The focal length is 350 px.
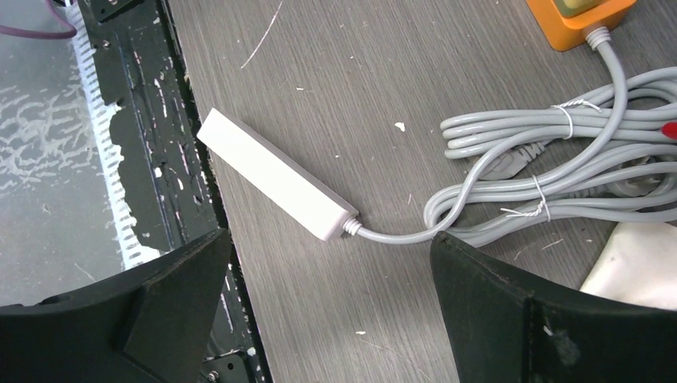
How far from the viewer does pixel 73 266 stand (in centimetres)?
39.7

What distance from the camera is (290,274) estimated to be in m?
0.32

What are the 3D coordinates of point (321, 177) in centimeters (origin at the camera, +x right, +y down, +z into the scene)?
(-1.2, -1.7, 32.3)

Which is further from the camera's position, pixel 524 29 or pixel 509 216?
pixel 524 29

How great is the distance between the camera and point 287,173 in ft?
0.92

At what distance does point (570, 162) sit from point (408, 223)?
0.13 m

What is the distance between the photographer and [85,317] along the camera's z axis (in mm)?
64

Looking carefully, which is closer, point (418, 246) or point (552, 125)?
point (552, 125)

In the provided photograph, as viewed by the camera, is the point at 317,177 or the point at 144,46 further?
the point at 144,46

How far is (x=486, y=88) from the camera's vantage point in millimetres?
288

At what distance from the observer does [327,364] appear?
1.005 feet

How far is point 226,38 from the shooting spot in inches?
14.46

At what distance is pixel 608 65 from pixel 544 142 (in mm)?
68

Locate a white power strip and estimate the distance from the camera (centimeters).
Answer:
(275,183), 28.3 centimeters

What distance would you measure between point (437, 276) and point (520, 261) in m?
0.17

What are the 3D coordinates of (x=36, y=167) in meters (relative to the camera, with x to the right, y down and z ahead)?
(-0.374, -0.036, 0.428)

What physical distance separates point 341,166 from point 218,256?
197 mm

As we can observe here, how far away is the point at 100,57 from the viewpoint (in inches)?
16.26
